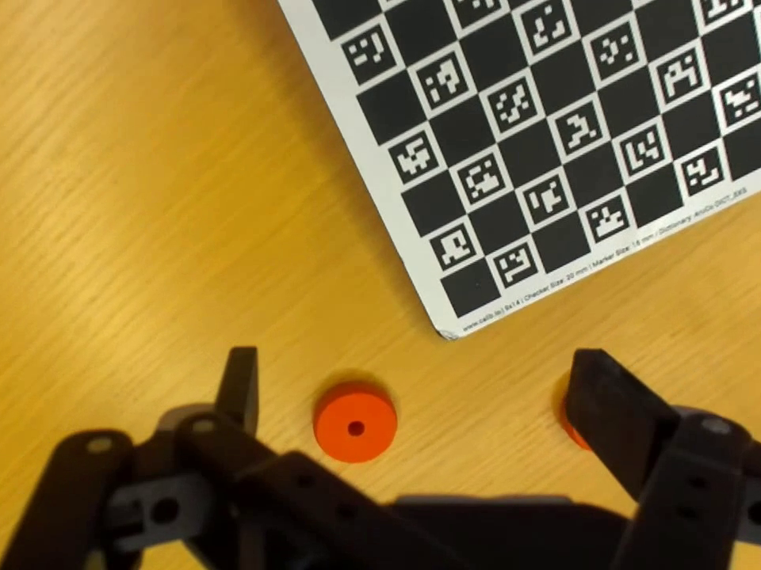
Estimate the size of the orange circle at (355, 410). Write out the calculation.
Physical size ~ 3.8 cm
Opposite edges: (355, 378), (355, 463)
Size in pixels = 463 - 378 = 85 px
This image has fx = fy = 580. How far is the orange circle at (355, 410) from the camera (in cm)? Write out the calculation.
Depth = focal length * physical size / size in pixels = 580 * 3.8 / 85 = 25.9 cm
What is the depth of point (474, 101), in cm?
21.1
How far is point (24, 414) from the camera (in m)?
0.252
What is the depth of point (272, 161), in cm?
22.5
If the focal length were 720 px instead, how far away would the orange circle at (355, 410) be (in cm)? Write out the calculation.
Depth = focal length * physical size / size in pixels = 720 * 3.8 / 85 = 32.2 cm
